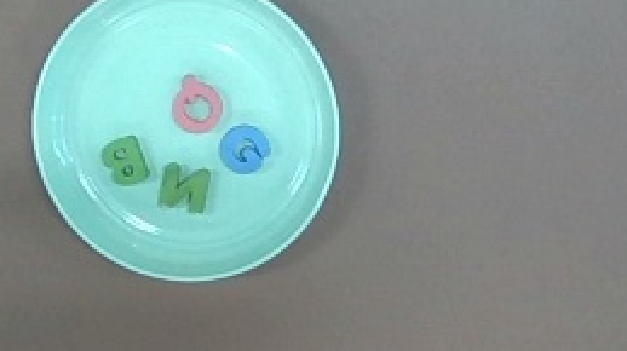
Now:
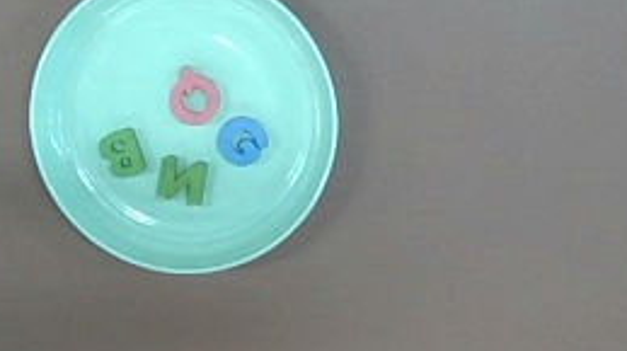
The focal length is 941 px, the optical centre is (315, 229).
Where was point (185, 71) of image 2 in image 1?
[188, 79]
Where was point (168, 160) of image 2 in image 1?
[170, 168]
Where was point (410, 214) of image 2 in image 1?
[411, 222]
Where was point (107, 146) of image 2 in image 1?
[110, 154]
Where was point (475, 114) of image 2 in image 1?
[477, 124]
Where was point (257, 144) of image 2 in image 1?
[259, 152]
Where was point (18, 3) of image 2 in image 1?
[21, 11]
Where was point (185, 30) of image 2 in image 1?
[188, 38]
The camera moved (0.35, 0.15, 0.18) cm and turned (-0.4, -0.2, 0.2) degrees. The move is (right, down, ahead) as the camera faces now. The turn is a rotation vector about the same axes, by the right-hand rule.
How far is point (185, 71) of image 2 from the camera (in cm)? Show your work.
In image 1: (188, 79)
Lens distortion: small
Without the rotation = (188, 79) rotated by (0.4, 0.2, -0.2) degrees = (191, 73)
Shift in x = 191 - 185 = 6 px, too small to triangulate
Depth ≈ 61.6 cm
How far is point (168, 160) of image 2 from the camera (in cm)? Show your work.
In image 1: (170, 168)
Lens distortion: small
Without the rotation = (170, 168) rotated by (0.4, 0.2, -0.2) degrees = (173, 162)
Shift in x = 173 - 168 = 5 px, too small to triangulate
Depth ≈ 62.8 cm
